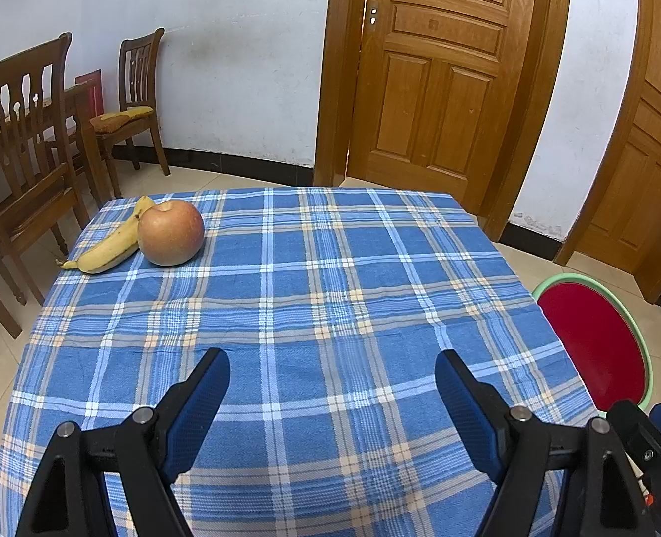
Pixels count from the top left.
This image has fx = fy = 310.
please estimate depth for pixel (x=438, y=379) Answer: Approximately 10.9 centimetres
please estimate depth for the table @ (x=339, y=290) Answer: Approximately 29.2 centimetres
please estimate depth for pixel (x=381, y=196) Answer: Approximately 43.8 centimetres
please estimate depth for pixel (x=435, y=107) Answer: Approximately 128.3 centimetres
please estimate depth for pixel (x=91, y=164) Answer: Approximately 93.0 centimetres
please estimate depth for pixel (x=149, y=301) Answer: Approximately 25.6 centimetres
